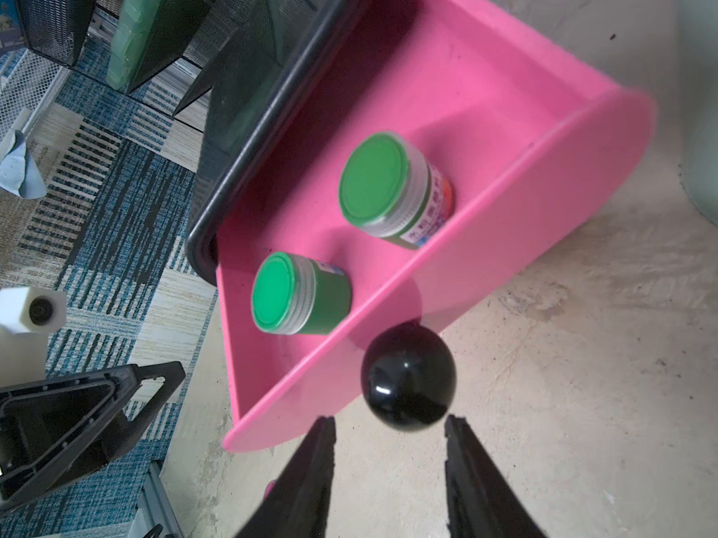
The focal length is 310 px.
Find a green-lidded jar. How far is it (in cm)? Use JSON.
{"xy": [301, 291], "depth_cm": 12.7}
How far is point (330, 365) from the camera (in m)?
0.107
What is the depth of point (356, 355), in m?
0.111
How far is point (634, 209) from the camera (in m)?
0.190
